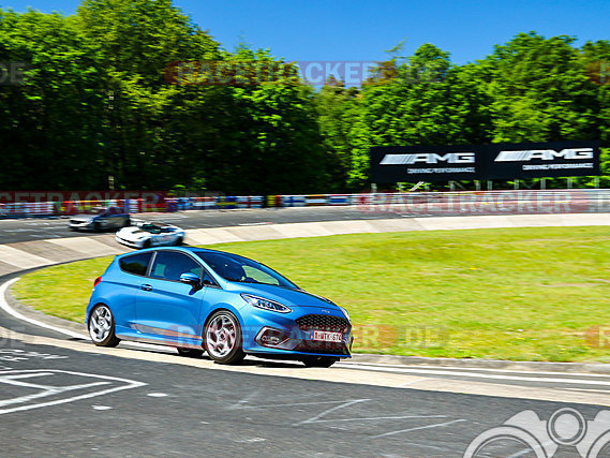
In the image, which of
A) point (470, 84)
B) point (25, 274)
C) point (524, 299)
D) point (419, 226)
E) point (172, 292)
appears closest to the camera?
point (172, 292)

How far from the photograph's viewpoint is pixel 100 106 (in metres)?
67.1

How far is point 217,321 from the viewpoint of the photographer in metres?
10.3

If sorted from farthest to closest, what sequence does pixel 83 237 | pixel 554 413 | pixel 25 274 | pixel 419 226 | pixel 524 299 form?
1. pixel 419 226
2. pixel 83 237
3. pixel 25 274
4. pixel 524 299
5. pixel 554 413

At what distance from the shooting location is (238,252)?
33108 millimetres

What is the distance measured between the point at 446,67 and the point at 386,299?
205ft

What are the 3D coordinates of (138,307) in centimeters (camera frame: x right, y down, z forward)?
(-243, 115, 1130)

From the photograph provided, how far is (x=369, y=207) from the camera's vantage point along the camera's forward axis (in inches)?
2144

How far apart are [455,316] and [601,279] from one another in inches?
375

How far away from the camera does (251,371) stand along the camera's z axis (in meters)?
9.39

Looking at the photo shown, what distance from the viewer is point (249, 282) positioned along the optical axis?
10.7 meters

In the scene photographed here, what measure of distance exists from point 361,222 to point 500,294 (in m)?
25.2

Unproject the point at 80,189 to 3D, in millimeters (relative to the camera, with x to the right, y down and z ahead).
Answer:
(-19209, -3400, 66128)

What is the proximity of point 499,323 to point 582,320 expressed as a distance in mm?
2009

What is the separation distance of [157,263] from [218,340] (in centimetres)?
191

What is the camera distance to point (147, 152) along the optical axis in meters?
71.2

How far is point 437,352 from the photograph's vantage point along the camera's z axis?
13.5m

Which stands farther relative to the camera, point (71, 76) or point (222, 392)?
point (71, 76)

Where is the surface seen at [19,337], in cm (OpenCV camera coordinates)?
(-454, 173, 1229)

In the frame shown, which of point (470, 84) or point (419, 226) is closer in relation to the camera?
point (419, 226)

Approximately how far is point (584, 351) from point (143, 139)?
201ft

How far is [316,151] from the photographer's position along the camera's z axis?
7507 centimetres

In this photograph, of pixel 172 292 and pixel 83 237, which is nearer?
pixel 172 292
